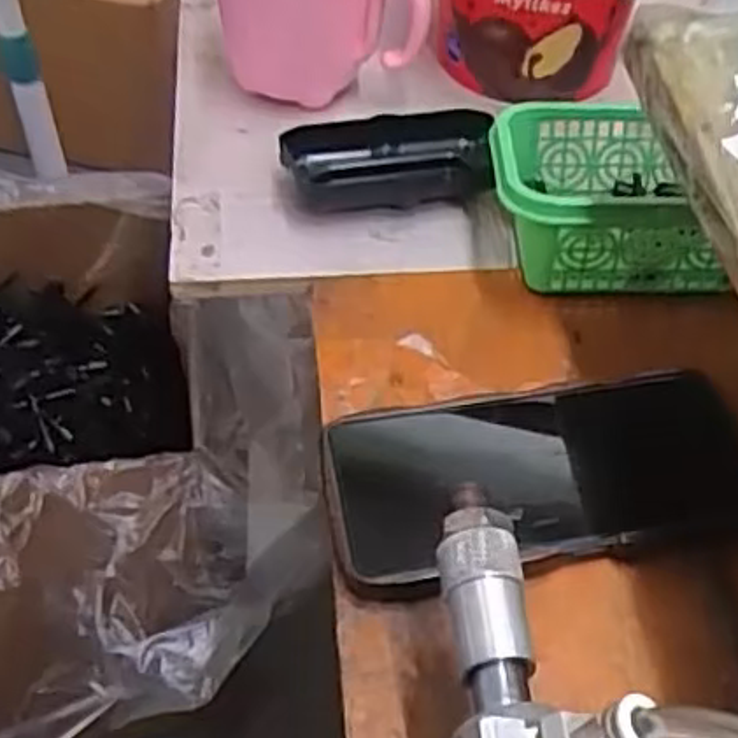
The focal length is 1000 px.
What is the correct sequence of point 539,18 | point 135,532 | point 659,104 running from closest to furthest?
point 659,104
point 539,18
point 135,532

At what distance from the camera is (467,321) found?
1.498 feet

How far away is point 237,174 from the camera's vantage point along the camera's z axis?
529 mm

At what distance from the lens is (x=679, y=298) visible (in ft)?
1.52

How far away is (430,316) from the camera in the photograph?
18.11 inches

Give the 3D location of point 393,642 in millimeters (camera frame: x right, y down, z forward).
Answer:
(9, 95, 346)

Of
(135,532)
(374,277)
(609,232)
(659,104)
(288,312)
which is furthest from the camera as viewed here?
(288,312)

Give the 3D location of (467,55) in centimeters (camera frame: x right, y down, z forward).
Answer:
(5.7, -17.7, 57.5)

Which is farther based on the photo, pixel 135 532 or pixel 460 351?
pixel 135 532

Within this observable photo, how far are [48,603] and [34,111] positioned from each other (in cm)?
65.8

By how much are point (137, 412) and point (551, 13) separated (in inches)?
21.25

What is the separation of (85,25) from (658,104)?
1.40m

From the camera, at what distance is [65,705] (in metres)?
0.74

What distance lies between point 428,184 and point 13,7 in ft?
2.60

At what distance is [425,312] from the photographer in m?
0.46

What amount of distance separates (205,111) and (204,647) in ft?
1.15

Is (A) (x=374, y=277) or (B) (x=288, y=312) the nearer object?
(A) (x=374, y=277)

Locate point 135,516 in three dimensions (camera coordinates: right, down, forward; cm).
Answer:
(-16.0, 10.3, 71.4)

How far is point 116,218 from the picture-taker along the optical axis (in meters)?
0.93

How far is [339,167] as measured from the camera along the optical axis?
527mm

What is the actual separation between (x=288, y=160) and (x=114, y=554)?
34.2 centimetres

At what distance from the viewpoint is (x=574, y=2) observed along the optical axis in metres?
0.53

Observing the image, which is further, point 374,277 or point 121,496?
point 121,496
